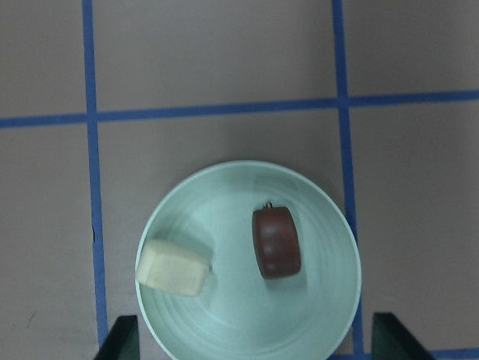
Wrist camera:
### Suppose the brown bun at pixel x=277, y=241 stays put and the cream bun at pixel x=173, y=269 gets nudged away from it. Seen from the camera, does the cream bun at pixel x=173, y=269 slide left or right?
left

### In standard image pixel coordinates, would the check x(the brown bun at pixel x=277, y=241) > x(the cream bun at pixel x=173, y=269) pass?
yes

